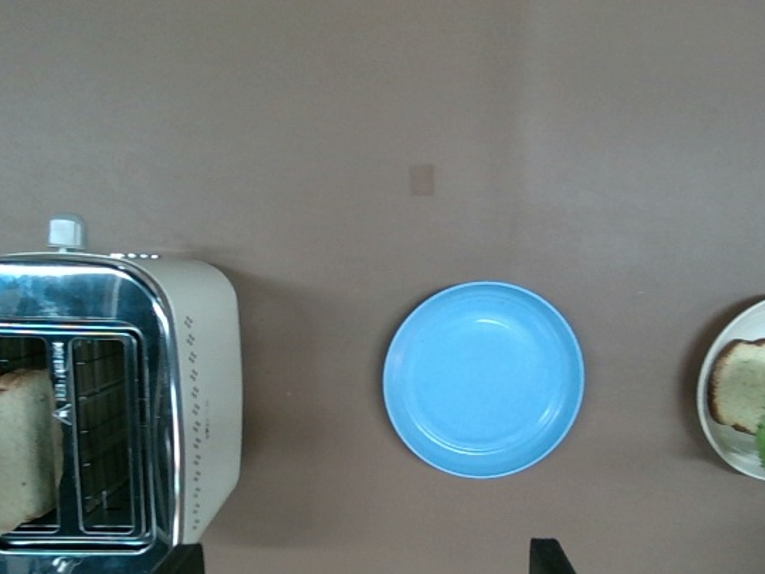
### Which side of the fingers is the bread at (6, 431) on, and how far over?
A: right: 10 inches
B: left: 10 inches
B

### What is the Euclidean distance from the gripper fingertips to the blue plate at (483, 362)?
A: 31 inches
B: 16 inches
B

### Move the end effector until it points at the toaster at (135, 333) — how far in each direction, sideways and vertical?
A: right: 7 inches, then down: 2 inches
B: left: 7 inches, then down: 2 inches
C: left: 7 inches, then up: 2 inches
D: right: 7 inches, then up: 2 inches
C

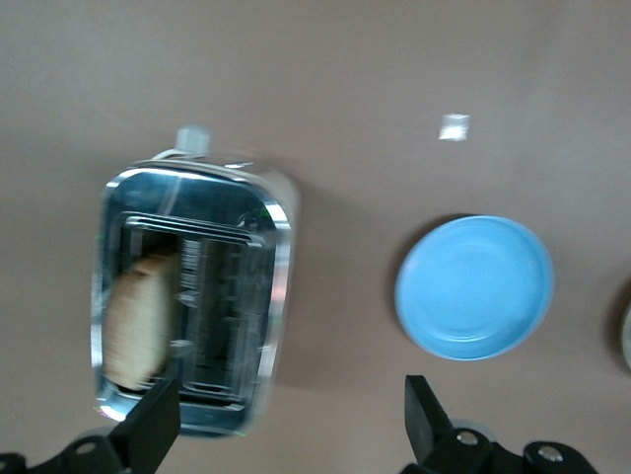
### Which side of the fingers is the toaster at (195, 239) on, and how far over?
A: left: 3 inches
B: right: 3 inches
A

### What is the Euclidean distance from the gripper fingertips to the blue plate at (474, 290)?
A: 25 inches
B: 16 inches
B

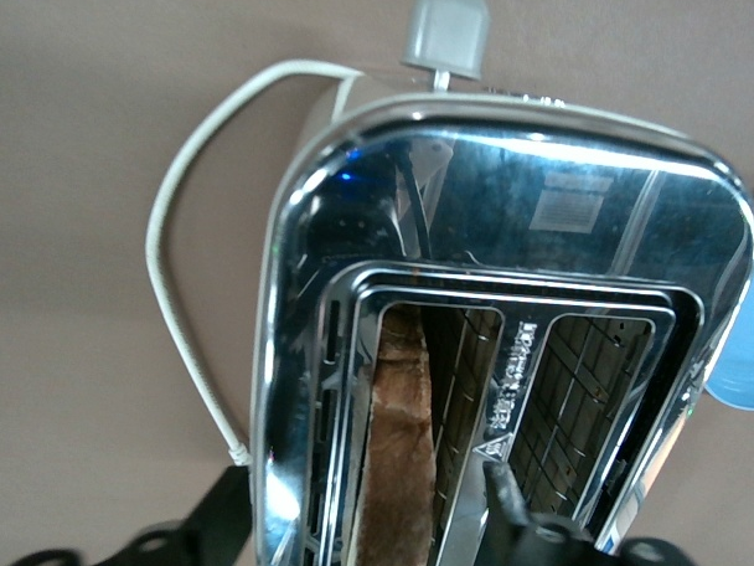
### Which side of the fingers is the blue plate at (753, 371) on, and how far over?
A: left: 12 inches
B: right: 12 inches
B

